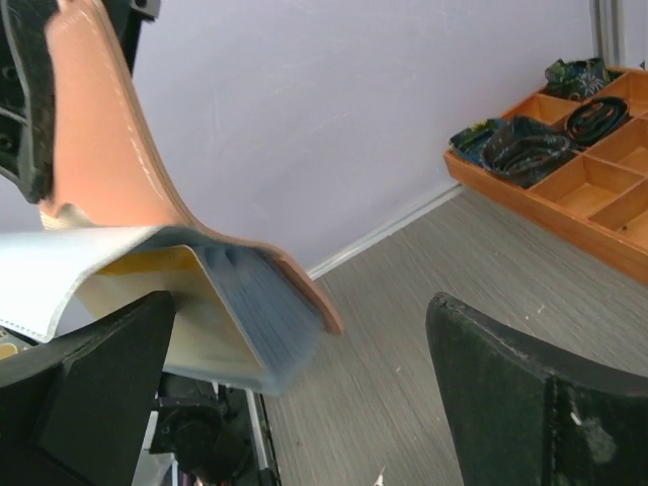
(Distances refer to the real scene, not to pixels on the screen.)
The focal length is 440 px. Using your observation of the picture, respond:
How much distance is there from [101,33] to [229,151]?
0.527 meters

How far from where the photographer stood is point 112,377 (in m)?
0.102

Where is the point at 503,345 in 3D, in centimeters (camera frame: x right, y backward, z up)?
(3.9, -9.7, -2.3)

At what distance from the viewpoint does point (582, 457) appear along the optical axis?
2.69 inches

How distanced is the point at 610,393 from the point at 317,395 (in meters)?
0.484

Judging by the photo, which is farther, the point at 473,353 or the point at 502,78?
the point at 502,78

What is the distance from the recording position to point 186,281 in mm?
139

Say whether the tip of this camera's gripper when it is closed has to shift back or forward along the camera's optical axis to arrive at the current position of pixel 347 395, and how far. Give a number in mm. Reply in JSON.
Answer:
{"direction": "forward", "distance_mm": 353}

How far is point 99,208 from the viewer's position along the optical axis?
136 mm

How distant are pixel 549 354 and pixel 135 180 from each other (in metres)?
0.113

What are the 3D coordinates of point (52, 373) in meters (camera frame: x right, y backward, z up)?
(-0.051, -0.079, -0.024)

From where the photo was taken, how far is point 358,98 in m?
0.646

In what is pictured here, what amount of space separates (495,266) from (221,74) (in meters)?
0.430

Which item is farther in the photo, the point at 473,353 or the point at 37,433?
the point at 473,353

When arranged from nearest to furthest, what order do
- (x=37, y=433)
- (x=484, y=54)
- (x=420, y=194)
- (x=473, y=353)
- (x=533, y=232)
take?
(x=37, y=433) → (x=473, y=353) → (x=533, y=232) → (x=484, y=54) → (x=420, y=194)

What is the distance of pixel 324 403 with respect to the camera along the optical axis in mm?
506

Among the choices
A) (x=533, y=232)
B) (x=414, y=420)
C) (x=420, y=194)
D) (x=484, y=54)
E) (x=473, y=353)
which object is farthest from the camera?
(x=420, y=194)

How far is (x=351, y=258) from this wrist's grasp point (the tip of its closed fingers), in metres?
0.526

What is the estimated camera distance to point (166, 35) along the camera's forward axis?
0.538 meters

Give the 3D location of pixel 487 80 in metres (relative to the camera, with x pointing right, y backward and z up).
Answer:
(0.251, -0.685, 0.250)

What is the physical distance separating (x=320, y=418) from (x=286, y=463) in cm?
6.0

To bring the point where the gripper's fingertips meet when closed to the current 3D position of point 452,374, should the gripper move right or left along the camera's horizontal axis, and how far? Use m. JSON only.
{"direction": "right", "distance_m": 0.046}

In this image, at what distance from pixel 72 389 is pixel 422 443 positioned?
1.332ft

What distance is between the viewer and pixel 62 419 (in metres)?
0.080

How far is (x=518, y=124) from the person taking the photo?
59.9 centimetres

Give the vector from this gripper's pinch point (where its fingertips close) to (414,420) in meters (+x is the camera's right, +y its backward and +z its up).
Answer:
(0.101, -0.296, -0.161)

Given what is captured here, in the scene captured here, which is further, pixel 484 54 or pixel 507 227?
pixel 484 54
